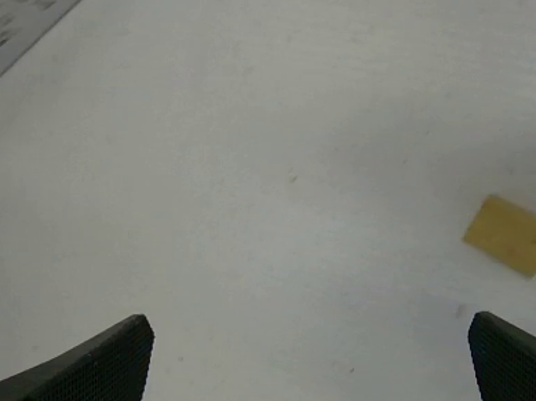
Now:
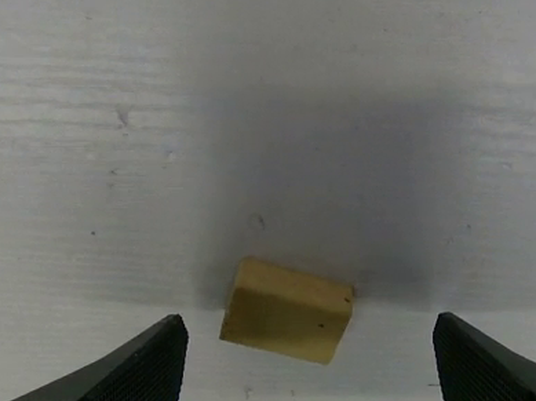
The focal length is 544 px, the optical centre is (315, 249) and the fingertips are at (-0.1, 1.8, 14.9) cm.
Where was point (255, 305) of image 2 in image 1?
[490, 222]
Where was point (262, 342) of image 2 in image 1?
[489, 249]
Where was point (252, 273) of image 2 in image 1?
[494, 202]
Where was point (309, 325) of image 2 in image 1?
[525, 241]
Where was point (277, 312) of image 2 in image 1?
[504, 228]
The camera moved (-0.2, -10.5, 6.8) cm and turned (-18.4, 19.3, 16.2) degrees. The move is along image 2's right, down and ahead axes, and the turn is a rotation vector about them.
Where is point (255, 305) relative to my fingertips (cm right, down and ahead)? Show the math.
In image 1: (490, 222)
Lens distortion: small
With the camera's turn undone = (490, 222) rotated by (18.4, -19.3, -16.2) degrees = (268, 19)
Disparity in y = 19 - 305 = -286 px
Pixels from centre = 19 - 249 = -230 px
Depth = (focal length * move down - pixels from centre * move ahead) / disparity = (544 * (-10.5) - (-230) * 6.8) / (-286) = (-5712 - (-1564)) / (-286) = -4148 / (-286) = 14.5 cm
Right of the camera = (x - centre x) * depth / focal length = (255 - 315) * 14.5 / 544 = -1.6 cm
Down from the camera = (y - centre y) * depth / focal length = (305 - 249) * 14.5 / 544 = 1.5 cm
Offset = (right, down, depth) - fingertips = (-1.6, 1.5, 14.5) - (-0.1, 1.8, 14.9) = (-1.5, -0.3, -0.4) cm
Would the fingertips close on that exact spot? yes
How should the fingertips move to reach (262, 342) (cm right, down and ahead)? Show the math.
In image 1: (489, 249)
Lens distortion: small
With the camera's turn undone = (489, 249) rotated by (18.4, -19.3, -16.2) degrees = (273, 49)
Disparity in y = 49 - 342 = -293 px
Pixels from centre = 49 - 249 = -200 px
Depth = (focal length * move down - pixels from centre * move ahead) / disparity = (544 * (-10.5) - (-200) * 6.8) / (-293) = (-5712 - (-1360)) / (-293) = -4352 / (-293) = 14.9 cm
Right of the camera = (x - centre x) * depth / focal length = (262 - 315) * 14.9 / 544 = -1.5 cm
Down from the camera = (y - centre y) * depth / focal length = (342 - 249) * 14.9 / 544 = 2.5 cm
Offset = (right, down, depth) - fingertips = (-1.5, 2.5, 14.9) - (-0.1, 1.8, 14.9) = (-1.4, 0.7, 0.0) cm
Would the fingertips close on that exact spot? yes
